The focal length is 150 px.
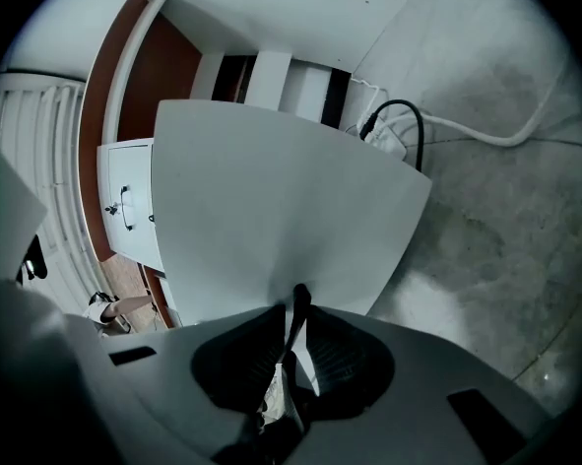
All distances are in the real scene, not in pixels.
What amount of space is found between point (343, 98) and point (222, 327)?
0.91 meters

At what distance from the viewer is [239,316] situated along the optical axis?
0.09m

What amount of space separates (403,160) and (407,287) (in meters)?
0.18

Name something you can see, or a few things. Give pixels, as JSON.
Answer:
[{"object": "handle", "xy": [297, 298]}]

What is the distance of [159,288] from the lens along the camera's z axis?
1.802 ft

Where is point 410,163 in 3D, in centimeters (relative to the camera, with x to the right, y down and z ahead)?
(17.4, -10.1, 17.1)

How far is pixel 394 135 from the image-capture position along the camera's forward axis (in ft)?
0.65

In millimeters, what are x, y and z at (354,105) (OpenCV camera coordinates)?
(237, -479, 436)

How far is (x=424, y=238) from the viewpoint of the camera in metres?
0.14

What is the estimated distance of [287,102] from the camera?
58.1 centimetres

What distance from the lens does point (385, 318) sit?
0.17m

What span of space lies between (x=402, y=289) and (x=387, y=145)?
0.21 m

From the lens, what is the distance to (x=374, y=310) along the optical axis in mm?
196

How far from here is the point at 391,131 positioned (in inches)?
8.09
